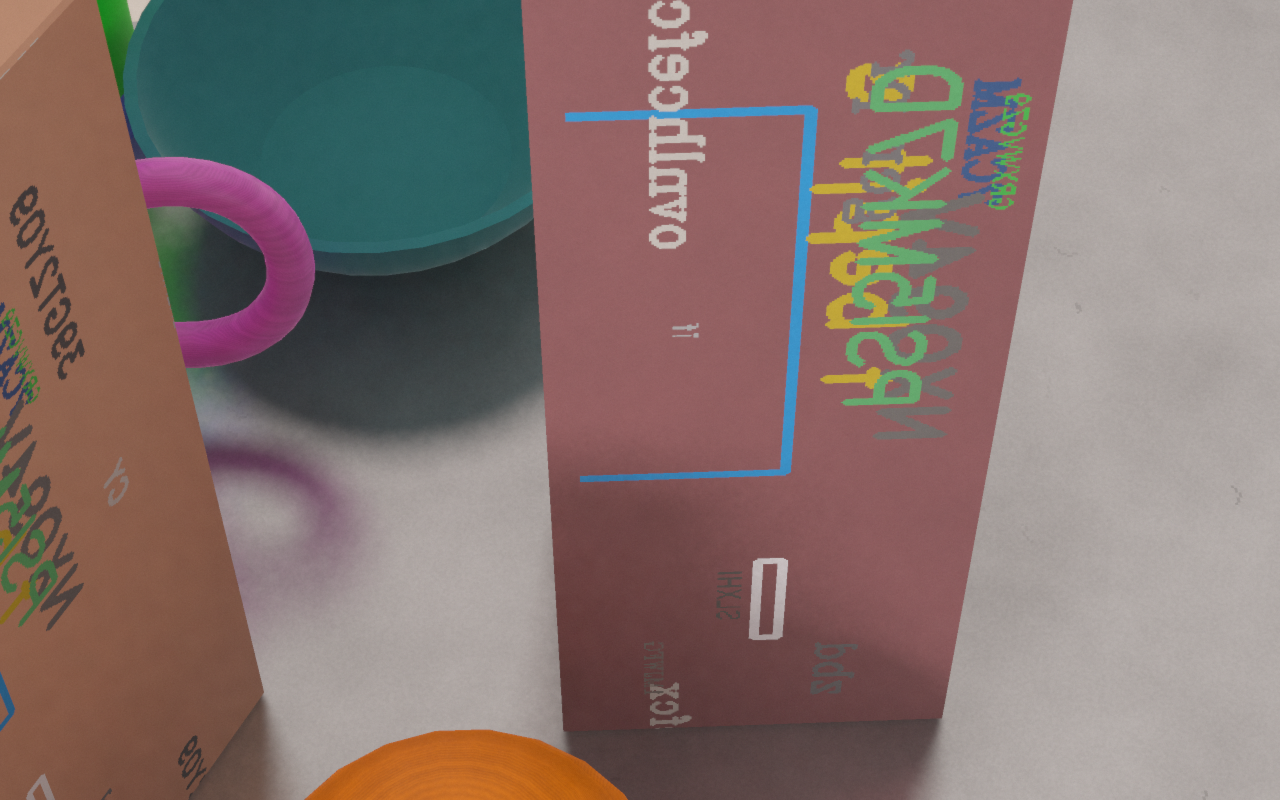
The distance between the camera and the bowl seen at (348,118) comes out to 62cm.
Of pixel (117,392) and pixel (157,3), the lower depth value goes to pixel (117,392).
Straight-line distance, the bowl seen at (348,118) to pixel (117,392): 21cm.
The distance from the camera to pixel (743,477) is 45cm.
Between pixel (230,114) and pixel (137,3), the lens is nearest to pixel (230,114).
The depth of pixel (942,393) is 43cm.
